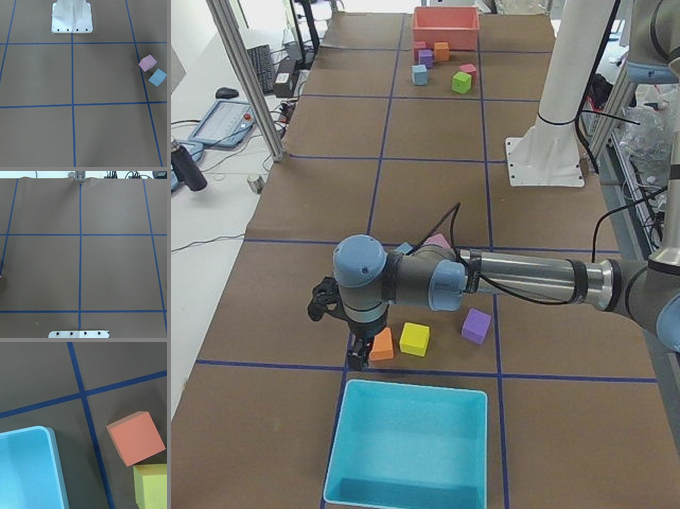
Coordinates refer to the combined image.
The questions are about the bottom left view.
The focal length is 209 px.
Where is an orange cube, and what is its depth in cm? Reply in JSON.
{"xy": [135, 438], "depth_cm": 30.5}
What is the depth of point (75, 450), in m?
0.367
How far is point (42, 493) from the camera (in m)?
0.364
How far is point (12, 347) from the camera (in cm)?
37.8
